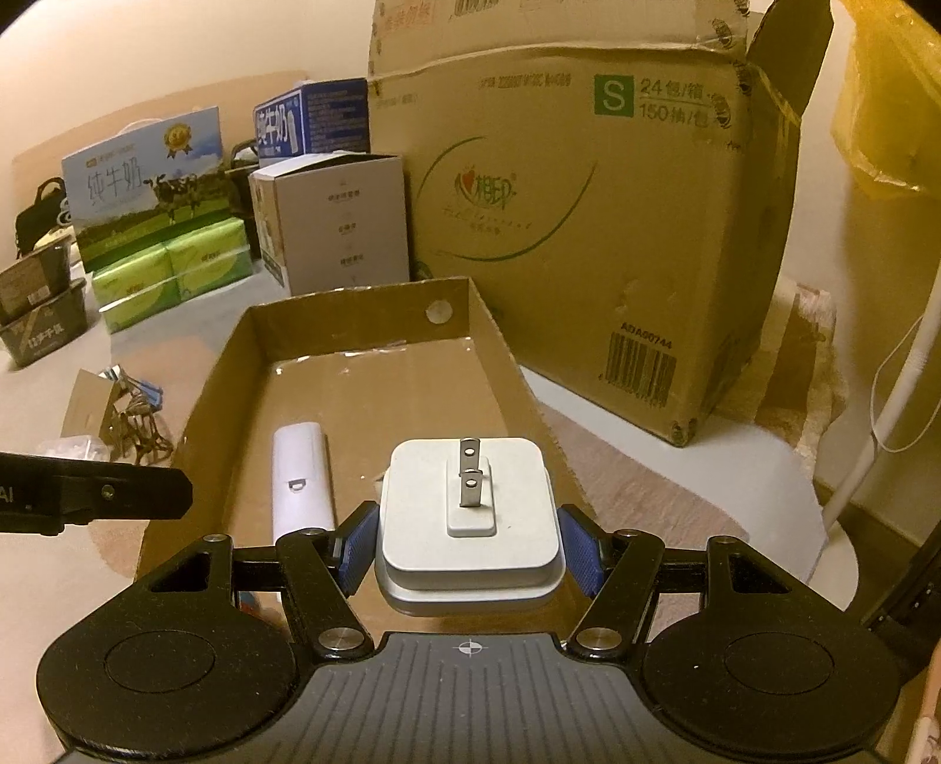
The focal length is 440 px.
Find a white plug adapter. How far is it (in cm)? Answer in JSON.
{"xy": [469, 520], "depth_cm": 11.5}
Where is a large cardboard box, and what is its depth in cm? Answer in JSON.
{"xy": [603, 157], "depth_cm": 24.3}
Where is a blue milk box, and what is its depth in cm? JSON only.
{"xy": [318, 117], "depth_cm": 41.2}
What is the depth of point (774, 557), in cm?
22.9
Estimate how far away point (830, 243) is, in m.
0.555
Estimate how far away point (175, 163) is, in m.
0.489
